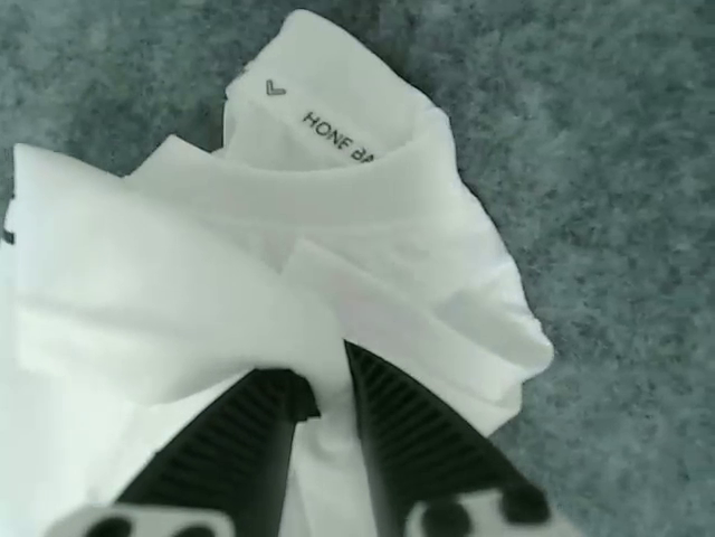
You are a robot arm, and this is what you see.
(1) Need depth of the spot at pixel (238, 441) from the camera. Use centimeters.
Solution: 11.4
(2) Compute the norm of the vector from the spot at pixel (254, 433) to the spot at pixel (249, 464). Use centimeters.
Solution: 0.9
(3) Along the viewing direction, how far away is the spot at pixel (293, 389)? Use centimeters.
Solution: 13.7
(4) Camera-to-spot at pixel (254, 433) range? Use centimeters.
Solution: 11.8
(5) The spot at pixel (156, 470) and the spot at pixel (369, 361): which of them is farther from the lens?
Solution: spot at pixel (369, 361)
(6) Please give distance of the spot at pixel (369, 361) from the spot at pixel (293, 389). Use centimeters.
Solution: 2.2
